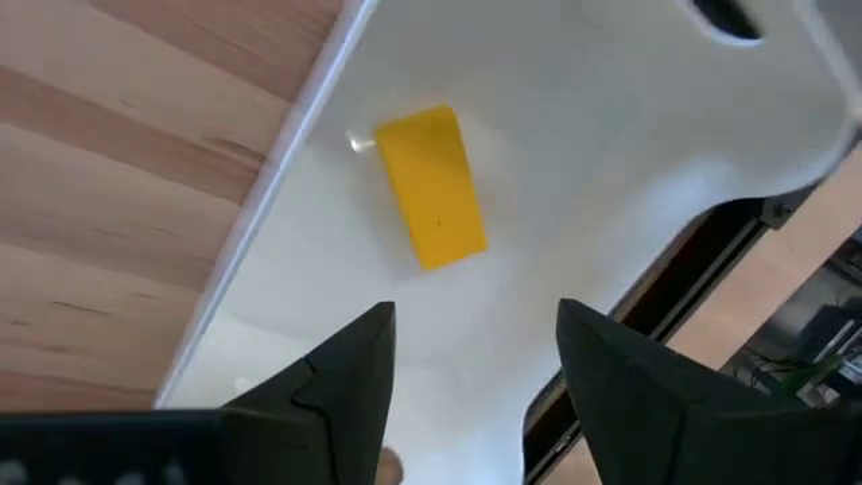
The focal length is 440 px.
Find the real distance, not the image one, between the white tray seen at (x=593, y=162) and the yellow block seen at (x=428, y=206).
Approximately 87 millimetres.

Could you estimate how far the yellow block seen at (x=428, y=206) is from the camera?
174 millimetres from the camera.

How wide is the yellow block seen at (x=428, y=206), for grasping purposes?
That'd be about 30 millimetres.

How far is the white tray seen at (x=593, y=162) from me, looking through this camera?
I'd estimate 205 millimetres.

